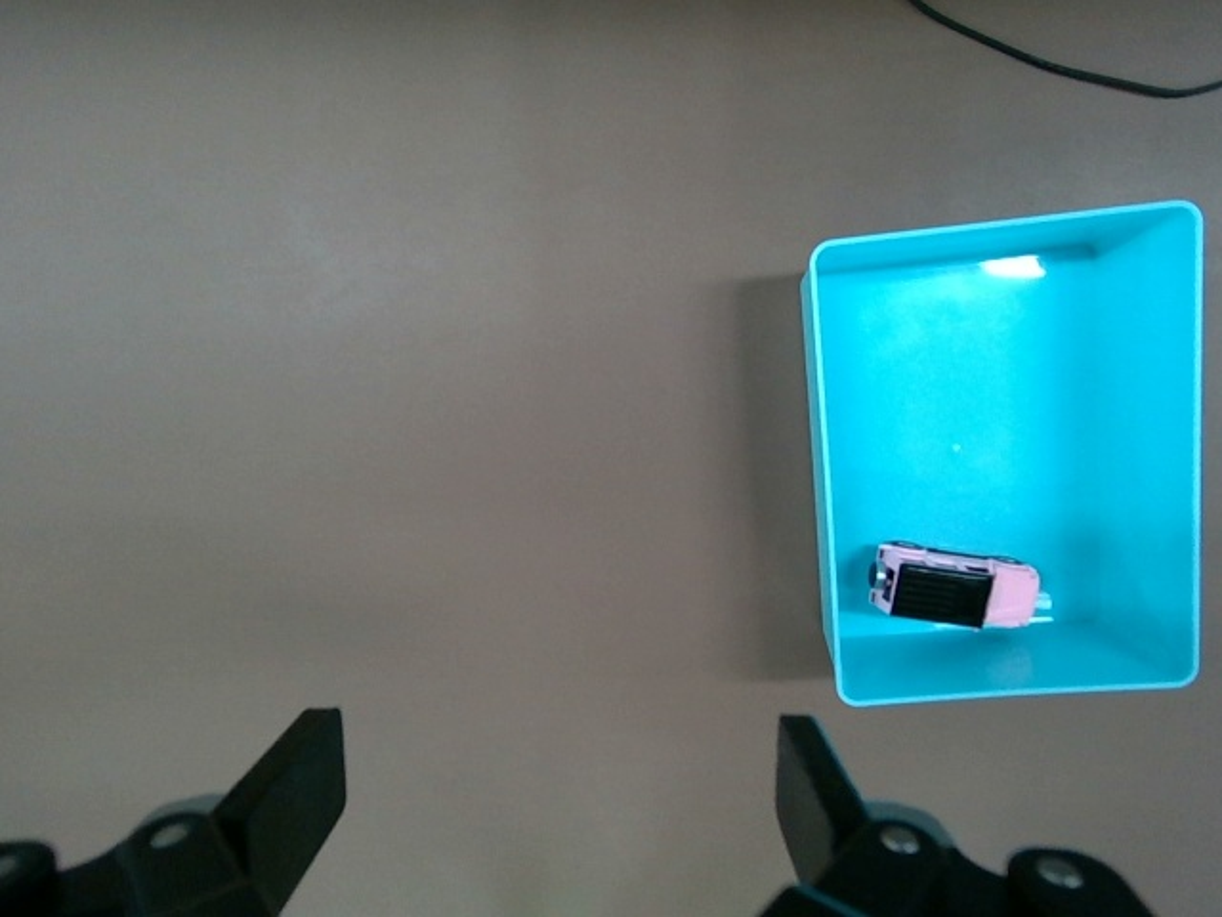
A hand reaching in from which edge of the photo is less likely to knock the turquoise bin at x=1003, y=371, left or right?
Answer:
left
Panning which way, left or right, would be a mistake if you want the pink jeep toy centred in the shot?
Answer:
left
